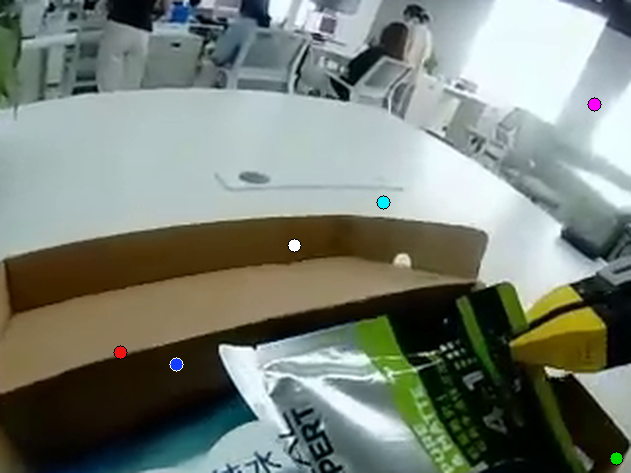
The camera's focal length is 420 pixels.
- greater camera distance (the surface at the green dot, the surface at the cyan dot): The surface at the cyan dot.
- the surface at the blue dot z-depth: 0.163 m.
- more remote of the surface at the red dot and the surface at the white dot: The surface at the white dot.
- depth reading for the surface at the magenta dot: 3.623 m.
